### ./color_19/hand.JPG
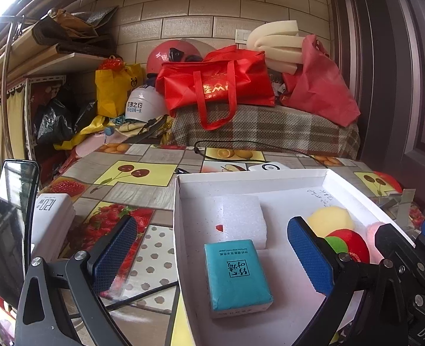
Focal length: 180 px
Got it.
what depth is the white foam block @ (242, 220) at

8.4 inches

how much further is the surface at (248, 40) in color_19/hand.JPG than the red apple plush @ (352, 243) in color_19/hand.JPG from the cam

17.3 inches

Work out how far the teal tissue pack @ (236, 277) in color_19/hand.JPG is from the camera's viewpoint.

5.3 inches

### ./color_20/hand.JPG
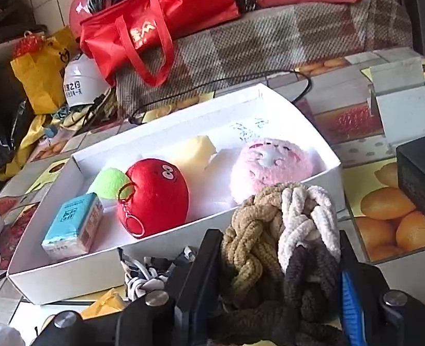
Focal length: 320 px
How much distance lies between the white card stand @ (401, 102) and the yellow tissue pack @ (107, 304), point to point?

12.1 inches

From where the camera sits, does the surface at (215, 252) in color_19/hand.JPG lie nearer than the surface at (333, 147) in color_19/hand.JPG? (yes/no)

yes

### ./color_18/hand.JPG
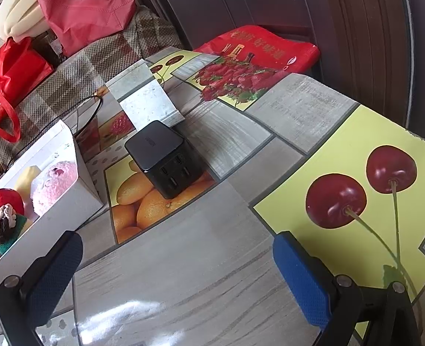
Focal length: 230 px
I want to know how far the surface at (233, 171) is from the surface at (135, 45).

21.6 inches

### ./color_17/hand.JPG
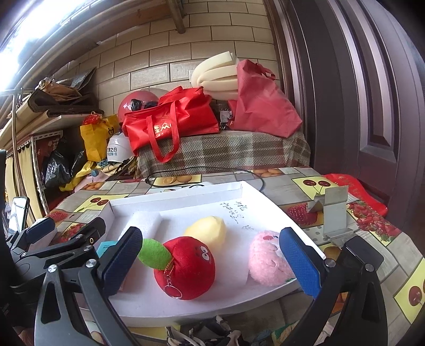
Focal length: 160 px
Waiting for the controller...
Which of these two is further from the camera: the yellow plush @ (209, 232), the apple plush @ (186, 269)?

the yellow plush

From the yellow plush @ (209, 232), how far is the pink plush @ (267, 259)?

3.2 inches

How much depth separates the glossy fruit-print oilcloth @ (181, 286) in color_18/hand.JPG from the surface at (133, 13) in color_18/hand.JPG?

13.7 inches

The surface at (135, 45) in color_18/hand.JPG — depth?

21.0 inches

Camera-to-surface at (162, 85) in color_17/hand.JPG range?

33.3 inches

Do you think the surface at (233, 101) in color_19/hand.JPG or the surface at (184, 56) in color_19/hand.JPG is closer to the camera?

the surface at (233, 101) in color_19/hand.JPG

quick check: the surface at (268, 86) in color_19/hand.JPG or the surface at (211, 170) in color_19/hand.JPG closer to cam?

the surface at (211, 170) in color_19/hand.JPG

